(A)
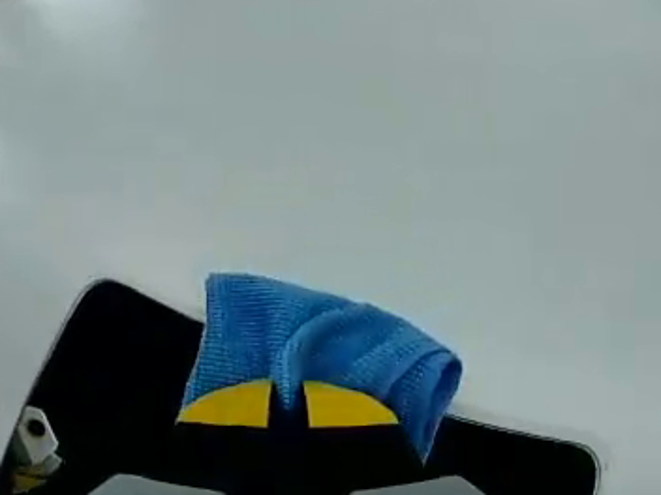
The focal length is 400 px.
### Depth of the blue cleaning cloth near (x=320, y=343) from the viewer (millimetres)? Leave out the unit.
120

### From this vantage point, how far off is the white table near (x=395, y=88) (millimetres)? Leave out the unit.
205

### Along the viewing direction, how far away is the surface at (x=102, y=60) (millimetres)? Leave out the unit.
242

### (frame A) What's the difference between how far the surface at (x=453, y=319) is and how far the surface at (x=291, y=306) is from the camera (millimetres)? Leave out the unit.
23

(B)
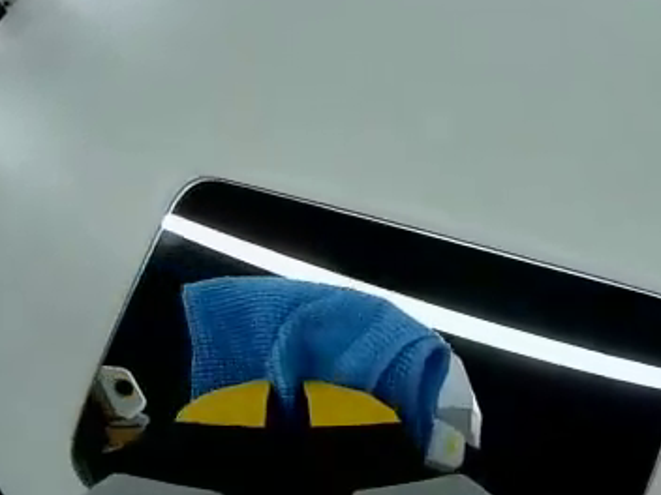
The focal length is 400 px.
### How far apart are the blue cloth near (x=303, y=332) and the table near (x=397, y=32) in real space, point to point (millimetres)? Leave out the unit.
164

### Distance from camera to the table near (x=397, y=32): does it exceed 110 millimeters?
yes

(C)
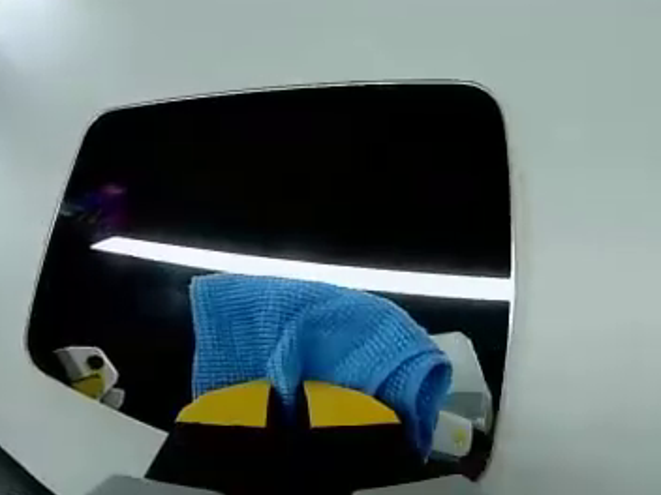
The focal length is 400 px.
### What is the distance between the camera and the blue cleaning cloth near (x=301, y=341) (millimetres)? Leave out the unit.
119

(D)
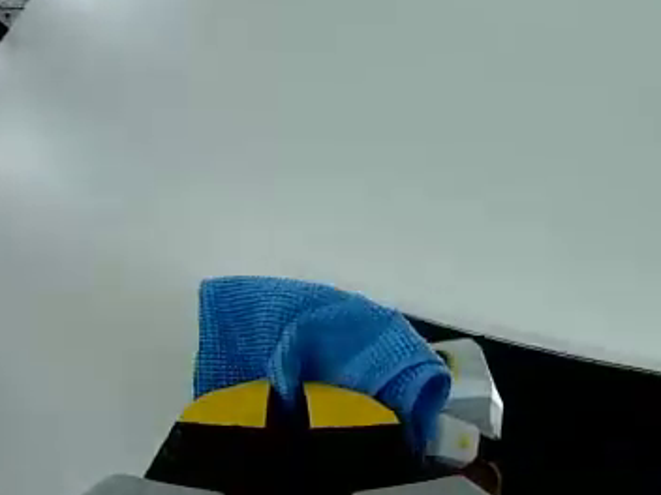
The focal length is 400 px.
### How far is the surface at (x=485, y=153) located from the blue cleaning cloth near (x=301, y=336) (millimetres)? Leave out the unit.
105

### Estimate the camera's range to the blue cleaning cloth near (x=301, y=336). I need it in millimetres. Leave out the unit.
114

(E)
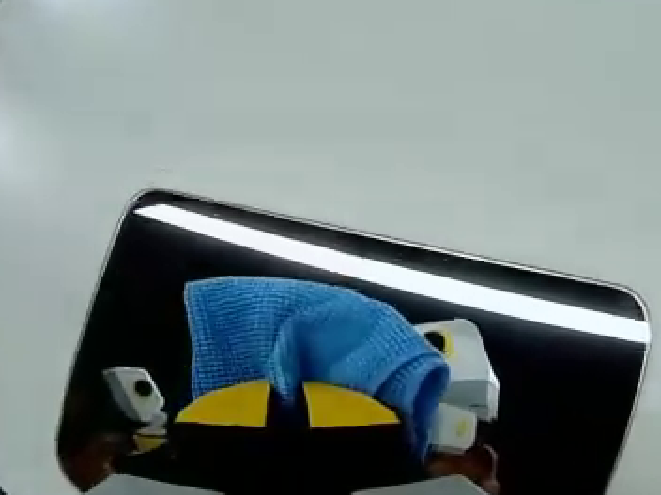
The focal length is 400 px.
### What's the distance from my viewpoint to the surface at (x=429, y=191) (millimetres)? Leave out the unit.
148

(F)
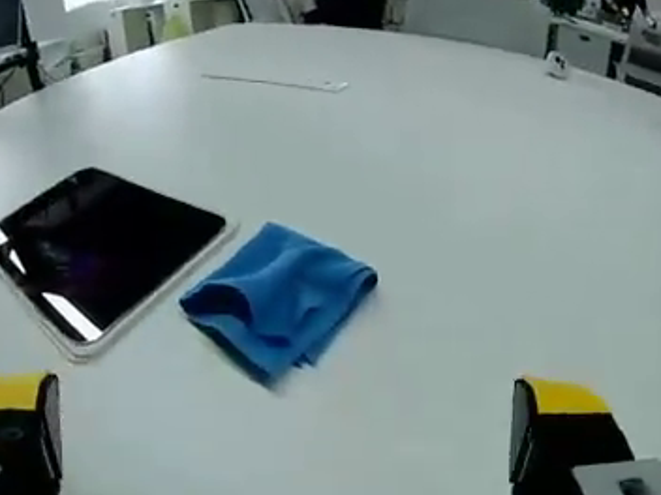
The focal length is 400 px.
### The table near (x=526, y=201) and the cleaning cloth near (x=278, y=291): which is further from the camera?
table

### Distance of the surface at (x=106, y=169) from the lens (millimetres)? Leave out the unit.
380

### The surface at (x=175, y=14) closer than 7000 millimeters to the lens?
yes

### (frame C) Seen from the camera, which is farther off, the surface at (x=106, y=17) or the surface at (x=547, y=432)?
surface at (x=106, y=17)

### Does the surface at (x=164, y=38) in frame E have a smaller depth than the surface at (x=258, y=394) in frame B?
no

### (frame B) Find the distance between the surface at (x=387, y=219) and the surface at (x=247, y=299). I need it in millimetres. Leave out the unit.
64

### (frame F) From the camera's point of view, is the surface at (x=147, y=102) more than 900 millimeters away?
no

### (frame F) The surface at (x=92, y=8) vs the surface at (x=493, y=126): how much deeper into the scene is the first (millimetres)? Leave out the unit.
2773

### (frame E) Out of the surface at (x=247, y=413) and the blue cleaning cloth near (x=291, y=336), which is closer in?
surface at (x=247, y=413)

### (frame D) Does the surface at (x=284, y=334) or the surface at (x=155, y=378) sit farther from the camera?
surface at (x=155, y=378)

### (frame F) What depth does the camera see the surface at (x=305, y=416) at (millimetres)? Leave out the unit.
192

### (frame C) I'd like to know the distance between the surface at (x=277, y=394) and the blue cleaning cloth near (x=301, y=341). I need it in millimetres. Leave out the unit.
19

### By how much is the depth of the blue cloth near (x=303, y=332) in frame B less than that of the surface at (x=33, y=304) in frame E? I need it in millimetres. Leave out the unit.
70

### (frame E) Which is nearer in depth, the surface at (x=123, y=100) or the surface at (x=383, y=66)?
surface at (x=383, y=66)

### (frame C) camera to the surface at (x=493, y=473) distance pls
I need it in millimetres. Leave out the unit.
118

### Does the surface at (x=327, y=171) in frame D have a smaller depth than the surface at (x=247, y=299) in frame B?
no

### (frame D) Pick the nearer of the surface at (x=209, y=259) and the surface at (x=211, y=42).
surface at (x=209, y=259)

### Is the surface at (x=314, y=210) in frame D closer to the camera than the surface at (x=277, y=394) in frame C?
no

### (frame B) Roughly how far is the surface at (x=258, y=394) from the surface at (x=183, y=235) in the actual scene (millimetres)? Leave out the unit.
97

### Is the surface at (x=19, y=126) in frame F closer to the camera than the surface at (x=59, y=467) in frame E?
no

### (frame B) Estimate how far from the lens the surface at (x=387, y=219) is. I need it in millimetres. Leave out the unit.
155

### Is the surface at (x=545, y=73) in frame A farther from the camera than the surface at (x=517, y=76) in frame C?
yes

